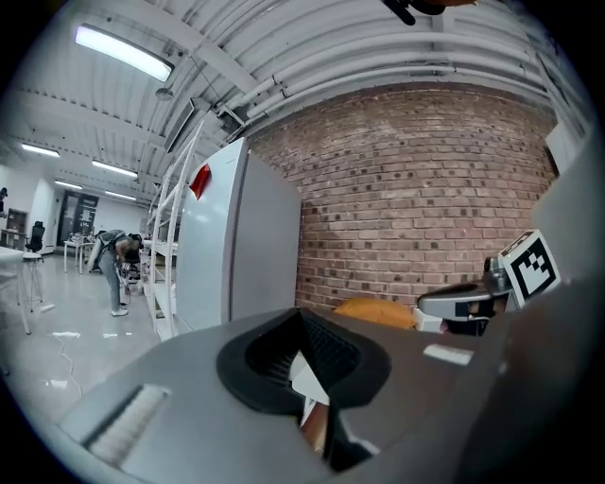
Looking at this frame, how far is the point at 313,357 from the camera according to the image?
0.085 meters

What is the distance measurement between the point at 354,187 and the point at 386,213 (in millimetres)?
257

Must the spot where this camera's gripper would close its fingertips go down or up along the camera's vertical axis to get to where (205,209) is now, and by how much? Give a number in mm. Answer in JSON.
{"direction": "up", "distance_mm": 178}

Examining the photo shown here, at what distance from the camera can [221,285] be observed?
1.375 ft

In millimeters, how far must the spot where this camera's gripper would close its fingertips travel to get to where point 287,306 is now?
783

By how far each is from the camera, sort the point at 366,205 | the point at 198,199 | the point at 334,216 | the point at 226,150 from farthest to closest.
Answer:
the point at 334,216
the point at 366,205
the point at 198,199
the point at 226,150

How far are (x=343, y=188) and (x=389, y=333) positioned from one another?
93.0 cm

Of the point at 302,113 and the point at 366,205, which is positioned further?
the point at 302,113

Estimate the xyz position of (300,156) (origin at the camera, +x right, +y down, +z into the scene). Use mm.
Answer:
(3, -694, 1087)

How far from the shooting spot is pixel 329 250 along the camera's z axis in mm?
877

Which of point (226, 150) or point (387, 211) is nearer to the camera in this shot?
point (226, 150)

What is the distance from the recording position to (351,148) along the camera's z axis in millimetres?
875

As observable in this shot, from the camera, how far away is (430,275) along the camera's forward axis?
0.579 meters

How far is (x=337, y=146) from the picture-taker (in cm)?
93.2

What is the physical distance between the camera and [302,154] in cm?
107.5

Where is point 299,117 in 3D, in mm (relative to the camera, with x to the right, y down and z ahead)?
(-6, -1222, 1168)

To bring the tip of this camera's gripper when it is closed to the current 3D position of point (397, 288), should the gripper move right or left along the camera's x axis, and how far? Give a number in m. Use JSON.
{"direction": "right", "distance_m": 0.516}

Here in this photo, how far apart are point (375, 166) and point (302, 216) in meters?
0.589

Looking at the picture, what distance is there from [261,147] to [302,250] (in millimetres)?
1219

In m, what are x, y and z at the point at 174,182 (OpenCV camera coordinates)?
(-1.606, -0.731, 1.405)

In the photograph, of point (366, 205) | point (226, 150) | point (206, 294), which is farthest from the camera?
point (366, 205)

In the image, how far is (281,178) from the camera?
2.384 ft

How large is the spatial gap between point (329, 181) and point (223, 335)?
1008 millimetres

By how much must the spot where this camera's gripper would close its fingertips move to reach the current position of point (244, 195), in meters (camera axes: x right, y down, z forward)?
(-0.220, -0.224, 0.403)

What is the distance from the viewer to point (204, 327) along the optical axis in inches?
17.69

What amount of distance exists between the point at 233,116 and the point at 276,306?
1.913m

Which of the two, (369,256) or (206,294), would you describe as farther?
(369,256)
